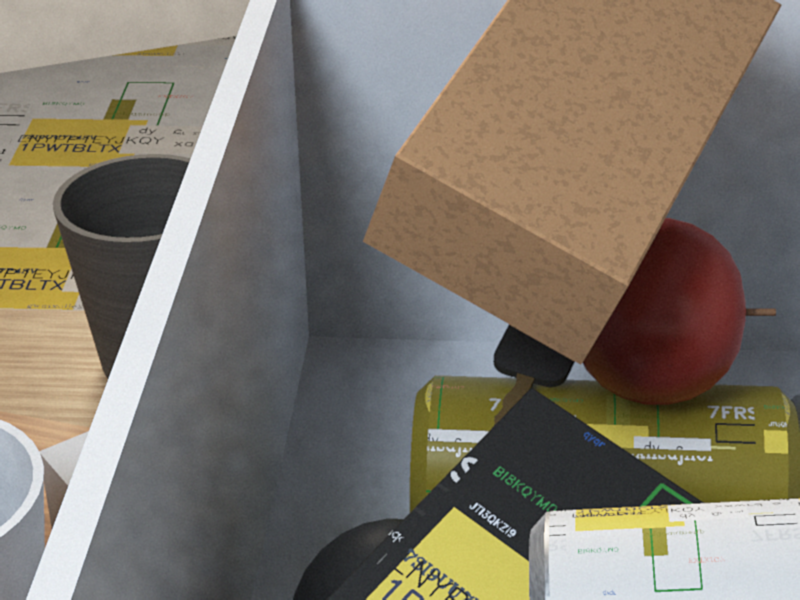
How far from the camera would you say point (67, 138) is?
2.78m

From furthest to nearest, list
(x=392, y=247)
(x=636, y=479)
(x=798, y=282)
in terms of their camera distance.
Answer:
(x=798, y=282) > (x=392, y=247) > (x=636, y=479)

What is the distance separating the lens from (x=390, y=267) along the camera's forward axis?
718mm

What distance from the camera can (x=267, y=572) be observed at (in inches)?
24.33

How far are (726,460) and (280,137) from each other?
0.659 feet

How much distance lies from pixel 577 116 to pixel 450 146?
0.147 feet

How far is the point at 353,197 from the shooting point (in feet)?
2.30

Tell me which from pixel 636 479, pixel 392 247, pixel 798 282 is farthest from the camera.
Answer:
pixel 798 282

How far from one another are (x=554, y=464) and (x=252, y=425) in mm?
141

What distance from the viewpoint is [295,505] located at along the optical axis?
2.127 ft

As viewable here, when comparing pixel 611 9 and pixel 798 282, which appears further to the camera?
pixel 798 282

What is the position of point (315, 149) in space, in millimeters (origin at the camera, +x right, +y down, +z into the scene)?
(-33, -60, 690)

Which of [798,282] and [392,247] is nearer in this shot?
[392,247]

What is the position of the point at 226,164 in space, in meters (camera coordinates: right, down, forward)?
(-0.053, -0.041, 0.534)

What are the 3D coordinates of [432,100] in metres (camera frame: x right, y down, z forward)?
(0.013, -0.077, 0.674)

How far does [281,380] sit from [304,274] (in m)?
0.07

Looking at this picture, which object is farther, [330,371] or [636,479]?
[330,371]

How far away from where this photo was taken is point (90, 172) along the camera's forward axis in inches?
27.99

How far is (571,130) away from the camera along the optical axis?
1.709 ft

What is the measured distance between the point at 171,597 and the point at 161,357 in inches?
2.71

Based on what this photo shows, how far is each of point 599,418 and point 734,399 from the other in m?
0.05

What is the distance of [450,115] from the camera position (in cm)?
51.2

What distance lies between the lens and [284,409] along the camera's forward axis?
2.210 ft
